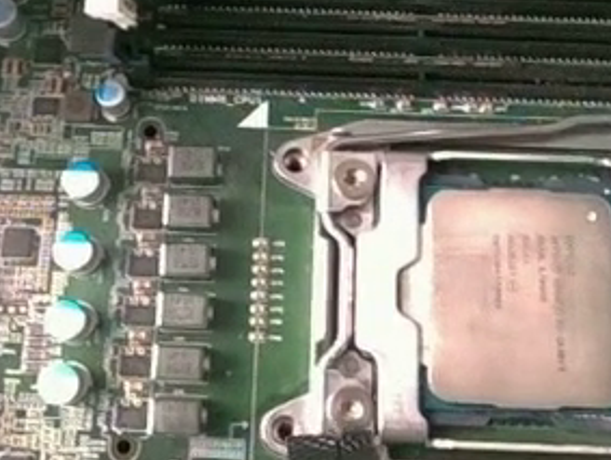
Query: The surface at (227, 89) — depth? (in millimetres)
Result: 190
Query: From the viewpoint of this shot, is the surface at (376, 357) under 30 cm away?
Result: Yes.
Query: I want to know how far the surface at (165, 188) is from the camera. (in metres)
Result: 0.184
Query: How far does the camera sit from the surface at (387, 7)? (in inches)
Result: 7.6
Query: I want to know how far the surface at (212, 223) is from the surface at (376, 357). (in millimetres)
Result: 43
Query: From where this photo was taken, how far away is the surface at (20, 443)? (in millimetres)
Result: 176
